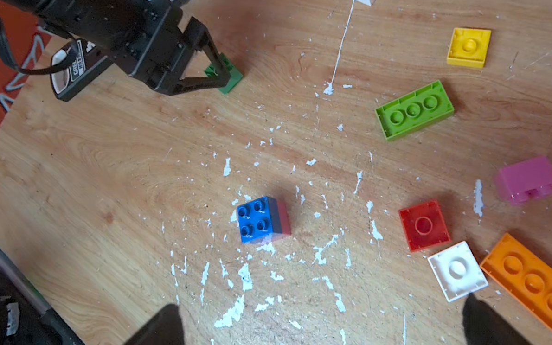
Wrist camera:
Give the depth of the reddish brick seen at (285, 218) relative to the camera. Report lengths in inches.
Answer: Somewhere near 12.1 inches.
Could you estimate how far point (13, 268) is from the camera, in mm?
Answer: 498 millimetres or so.
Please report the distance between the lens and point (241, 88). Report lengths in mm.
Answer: 384 millimetres, roughly.
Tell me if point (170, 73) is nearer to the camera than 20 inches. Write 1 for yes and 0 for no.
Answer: 1
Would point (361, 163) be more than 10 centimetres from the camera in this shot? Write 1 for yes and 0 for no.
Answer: 1
